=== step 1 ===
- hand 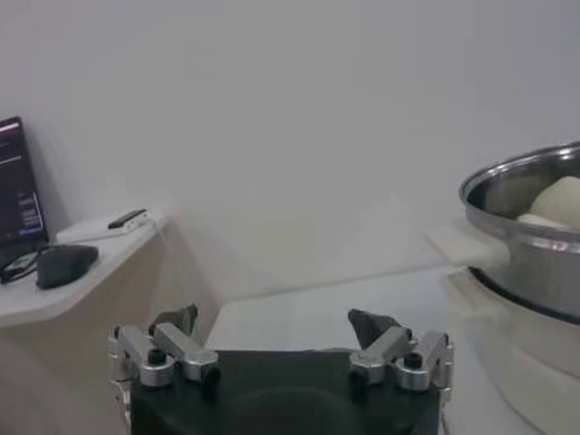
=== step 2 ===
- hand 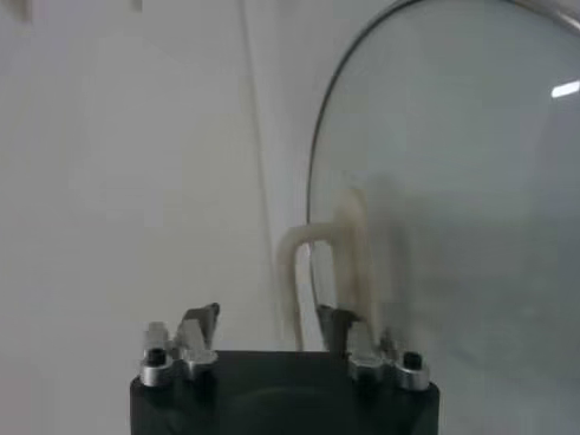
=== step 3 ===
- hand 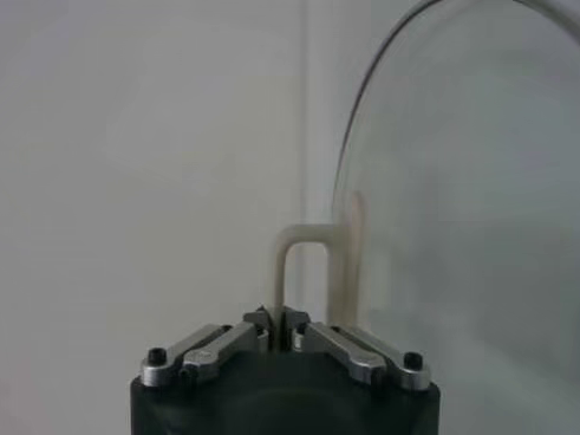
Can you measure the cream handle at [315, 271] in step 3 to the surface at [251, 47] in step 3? roughly 30.4 centimeters
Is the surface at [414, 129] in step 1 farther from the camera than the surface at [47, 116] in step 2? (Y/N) Y
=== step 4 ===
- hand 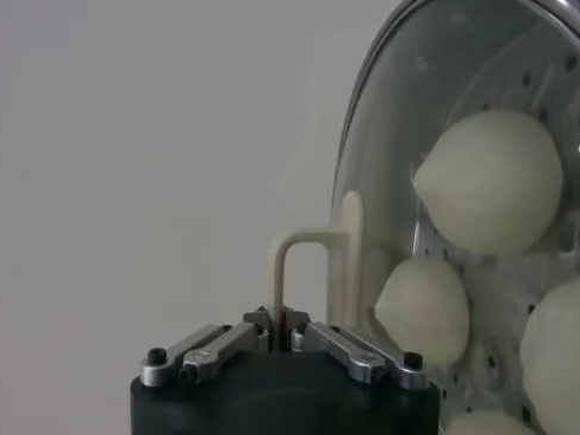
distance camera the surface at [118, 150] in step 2 roughly 48.5 centimeters
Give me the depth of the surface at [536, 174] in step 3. roughly 17.5 centimeters
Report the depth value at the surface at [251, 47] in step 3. roughly 50.7 centimeters
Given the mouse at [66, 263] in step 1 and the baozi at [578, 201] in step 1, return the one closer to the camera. the baozi
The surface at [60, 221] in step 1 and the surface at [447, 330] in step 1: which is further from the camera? the surface at [60, 221] in step 1
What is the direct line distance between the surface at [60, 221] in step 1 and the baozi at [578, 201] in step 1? roughly 85.4 centimeters
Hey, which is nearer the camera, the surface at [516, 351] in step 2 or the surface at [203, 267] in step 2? the surface at [516, 351] in step 2
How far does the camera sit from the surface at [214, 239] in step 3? roughly 53.3 centimeters
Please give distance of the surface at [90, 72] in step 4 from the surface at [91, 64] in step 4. roughly 1.1 centimeters
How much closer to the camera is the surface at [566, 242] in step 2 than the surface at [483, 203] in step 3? 7.6 centimeters
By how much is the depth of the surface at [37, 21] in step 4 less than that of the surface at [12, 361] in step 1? 43.3 centimeters
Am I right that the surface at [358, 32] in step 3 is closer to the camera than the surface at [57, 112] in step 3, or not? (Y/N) Y
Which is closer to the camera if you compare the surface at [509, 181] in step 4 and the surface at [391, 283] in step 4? the surface at [509, 181] in step 4
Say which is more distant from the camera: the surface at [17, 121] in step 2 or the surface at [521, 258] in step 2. the surface at [17, 121] in step 2
